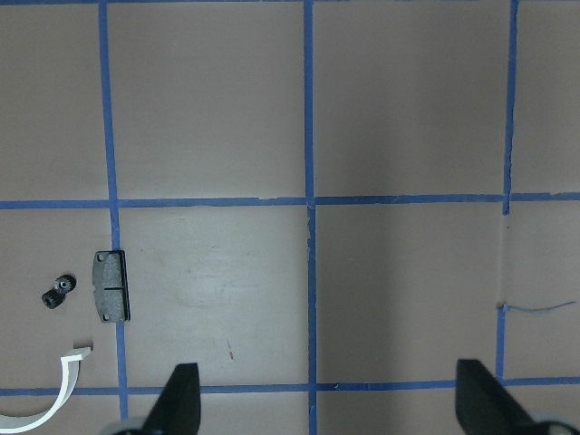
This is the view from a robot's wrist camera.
Depth estimate for point [24, 69], please.
A) 28 cm B) 87 cm C) 50 cm D) 154 cm
=> C)
Distance between point [392, 133] and point [157, 258] please
A) 60 cm B) 33 cm
=> B)
How far into the scene is point [157, 258], counting from the camera?
A) 6 cm B) 52 cm C) 12 cm D) 25 cm
=> B)
Estimate how far from the lens point [392, 133] is.
A) 24 cm B) 51 cm
=> B)
What's the distance between point [494, 249] and point [14, 410]?
A) 64 cm B) 141 cm
=> A)
Using depth, how far is point [24, 69] from point [230, 57]?
A) 13 cm B) 24 cm
=> B)
What's the depth to point [230, 57]?
A) 50 cm B) 26 cm C) 97 cm D) 188 cm
=> A)
